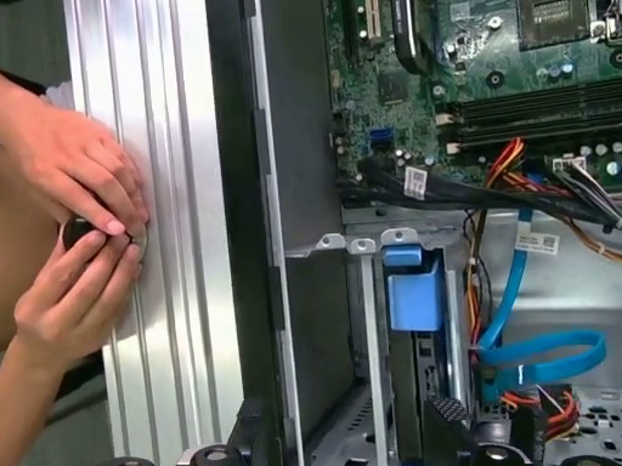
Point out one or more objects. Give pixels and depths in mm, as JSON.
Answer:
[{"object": "carrier", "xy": [416, 293], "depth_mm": 220}]

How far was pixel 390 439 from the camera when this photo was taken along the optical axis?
237 mm

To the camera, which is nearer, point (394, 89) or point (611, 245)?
point (611, 245)

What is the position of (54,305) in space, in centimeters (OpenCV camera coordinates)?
(-22.6, 6.4, 42.5)

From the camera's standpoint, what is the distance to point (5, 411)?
50.8 cm

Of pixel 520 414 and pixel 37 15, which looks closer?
pixel 520 414

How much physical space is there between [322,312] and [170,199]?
213mm

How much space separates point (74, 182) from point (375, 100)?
27.5 cm

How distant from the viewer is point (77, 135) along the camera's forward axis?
44.5 cm

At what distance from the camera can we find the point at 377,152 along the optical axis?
0.36 m

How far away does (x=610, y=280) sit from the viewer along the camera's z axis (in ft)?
1.06

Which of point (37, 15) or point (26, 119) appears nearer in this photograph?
point (26, 119)

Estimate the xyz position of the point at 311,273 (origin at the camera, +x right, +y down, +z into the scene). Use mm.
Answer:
(0, 27, 320)

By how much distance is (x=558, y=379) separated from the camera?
185 millimetres

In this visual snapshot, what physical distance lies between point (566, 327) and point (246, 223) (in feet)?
0.81

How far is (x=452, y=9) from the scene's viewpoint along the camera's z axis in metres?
0.34

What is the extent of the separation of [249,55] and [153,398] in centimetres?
38.9

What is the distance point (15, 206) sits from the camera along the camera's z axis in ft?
2.22
